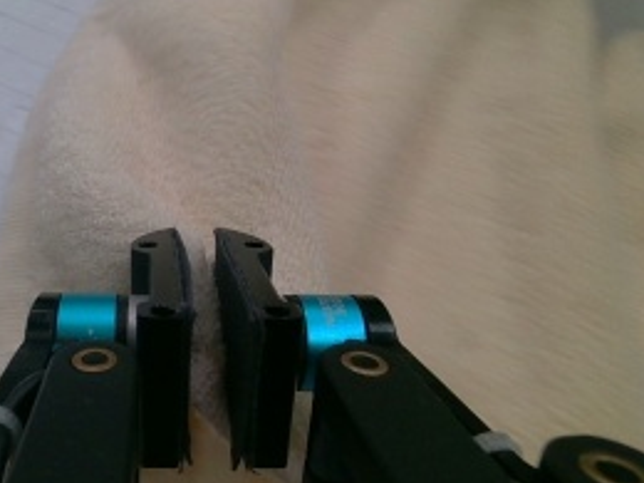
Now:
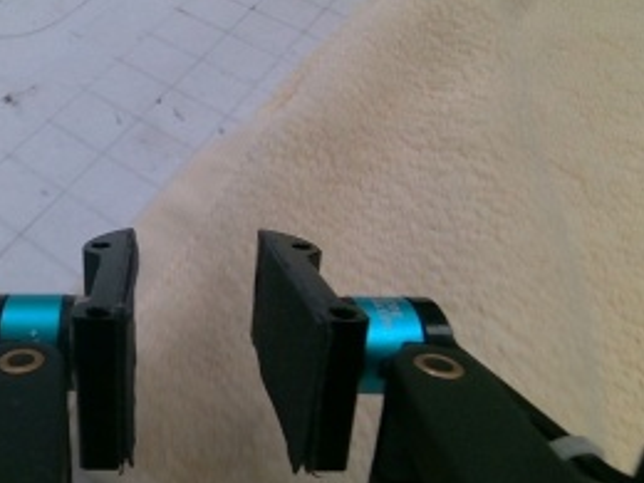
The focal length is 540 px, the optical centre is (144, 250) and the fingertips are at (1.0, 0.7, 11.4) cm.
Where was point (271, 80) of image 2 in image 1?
[66, 64]
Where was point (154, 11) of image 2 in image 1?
out of view
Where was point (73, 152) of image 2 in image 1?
out of view
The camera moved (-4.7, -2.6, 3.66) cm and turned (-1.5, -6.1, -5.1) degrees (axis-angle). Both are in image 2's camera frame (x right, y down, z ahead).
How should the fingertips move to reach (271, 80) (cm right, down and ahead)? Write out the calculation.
In image 1: (66, 64)
Lens distortion: small
With the camera's turn undone = (66, 64) rotated by (1.5, 6.1, 5.1) degrees = (141, 46)
Shift in x = 141 - 271 = -130 px
Pixels from centre = 141 - 144 = -3 px
Depth = (focal length * move right - pixels from centre * move ahead) / shift = (540 * (-4.7) - (-3) * 3.66) / (-130) = (-2538 - (-10.98)) / (-130) = -2527.02 / (-130) = 19.4 cm
Right of the camera = (x - centre x) * depth / focal length = (271 - 144) * 19.4 / 540 = 4.6 cm
Down from the camera = (y - centre y) * depth / focal length = (80 - 250) * 19.4 / 540 = -6.1 cm
From the fingertips = (right, down, depth) - fingertips = (4.6, -6.1, 19.4) - (1.0, 0.7, 11.4) = (3.6, -6.8, 8.0) cm
Is that point where the fingertips would close? no
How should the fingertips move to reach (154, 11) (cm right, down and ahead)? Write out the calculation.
In image 1: out of view, so can't triangulate
Depth ≈ 21.6 cm
Right of the camera = (x - centre x) * depth / focal length = (154 - 144) * 21.6 / 540 = 0.4 cm
Down from the camera = (y - centre y) * depth / focal length = (11 - 250) * 21.6 / 540 = -9.6 cm
From the fingertips = (right, down, depth) - fingertips = (0.4, -9.6, 21.6) - (1.0, 0.7, 11.4) = (-0.6, -10.3, 10.2) cm
Is that point where the fingertips would close? no
